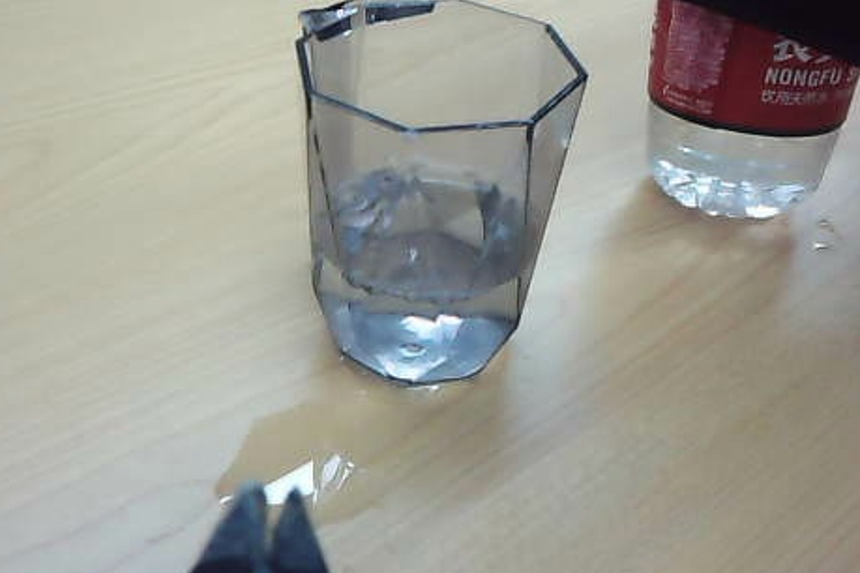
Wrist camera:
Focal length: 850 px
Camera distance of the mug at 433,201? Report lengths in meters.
Approximately 0.227 m.
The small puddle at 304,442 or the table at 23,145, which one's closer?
The small puddle is nearer the lens.
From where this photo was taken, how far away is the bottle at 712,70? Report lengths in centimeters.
About 29.9 cm.
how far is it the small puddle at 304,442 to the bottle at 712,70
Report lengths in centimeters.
Roughly 18.8 cm in a straight line.
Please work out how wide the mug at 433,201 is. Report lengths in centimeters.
That'd be about 7.0 cm.
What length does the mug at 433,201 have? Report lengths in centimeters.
Approximately 12.1 cm.
